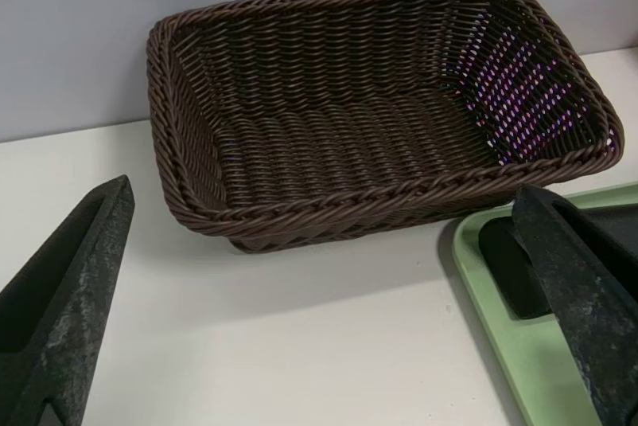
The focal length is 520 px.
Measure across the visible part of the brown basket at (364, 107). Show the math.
Actual span ≈ 29.9 cm
Opposite edges: (154, 140), (589, 75)
Span in pixels = √((589 − 154)² + (140 − 75)²) = 440 px
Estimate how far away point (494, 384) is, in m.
0.335
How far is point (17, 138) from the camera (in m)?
0.461
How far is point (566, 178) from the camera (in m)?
0.324
